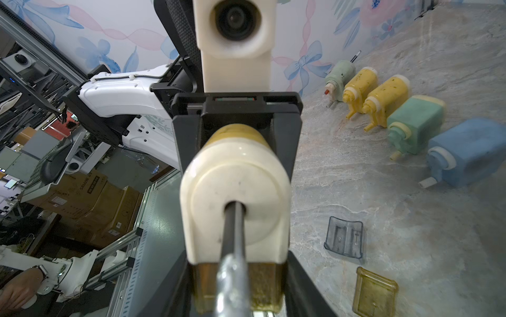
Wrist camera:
Input: Left/right offset of the amber tray at (264, 285) with respect to the end effector? Use cm. Reply in plain English.
Output: Close to 0.9 centimeters to the right.
